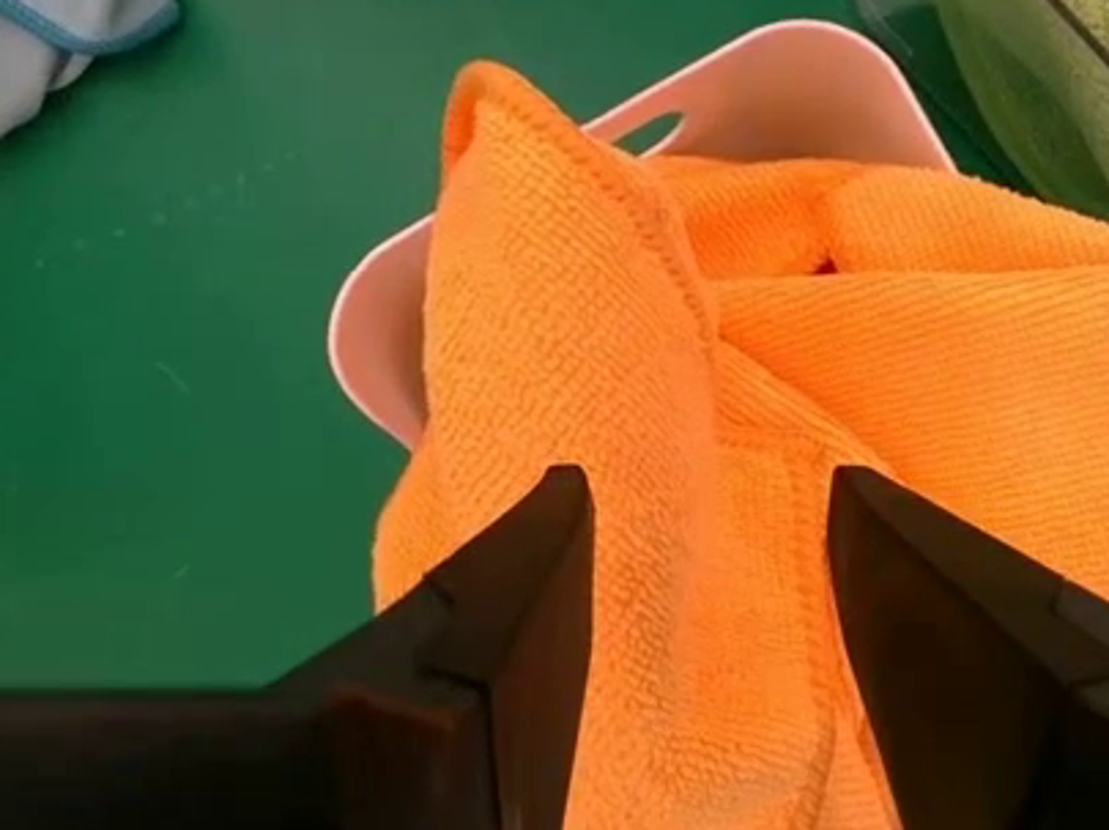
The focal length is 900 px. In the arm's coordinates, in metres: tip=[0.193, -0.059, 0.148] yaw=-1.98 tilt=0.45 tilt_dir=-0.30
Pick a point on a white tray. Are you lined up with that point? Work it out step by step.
White tray: at (781, 99)
Going straight down, the gripper lands at: (706, 510)
Offset right in the image ≈ 0.021 m
Offset up in the image ≈ 0.091 m
Image right, in the arm's axes = (cos(yaw), sin(yaw)) = (cos(-1.98), sin(-1.98)) = (-0.398, -0.917)
Image up, in the arm's axes = (-sin(yaw), cos(yaw)) = (0.917, -0.398)
Move = offset right × image right + offset up × image up = 0.021 × (-0.398, -0.917) + 0.091 × (0.917, -0.398) = (0.075, -0.055) m
Goal = tip + move = (0.193, -0.059) + (0.075, -0.055) = (0.268, -0.114) m
Distance to move = √(0.075² + (-0.055)²) = 0.093 m
Lined up (within 0.02 m)? 0.093 ≥ 0.02, so no
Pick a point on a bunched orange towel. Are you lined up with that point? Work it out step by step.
Bunched orange towel: at (957, 346)
Going straight down, the gripper lands at: (706, 510)
Offset right in the image ≈ 0.048 m
Offset up in the image ≈ 0.028 m
Image right, in the arm's axes = (cos(yaw), sin(yaw)) = (cos(-1.98), sin(-1.98)) = (-0.398, -0.917)
Image up, in the arm's axes = (-sin(yaw), cos(yaw)) = (0.917, -0.398)
Move = offset right × image right + offset up × image up = 0.048 × (-0.398, -0.917) + 0.028 × (0.917, -0.398) = (0.007, -0.055) m
Goal = tip + move = (0.193, -0.059) + (0.007, -0.055) = (0.200, -0.114) m
Distance to move = √(0.007² + (-0.055)²) = 0.055 m
Lined up (within 0.02 m)? 0.055 ≥ 0.02, so no
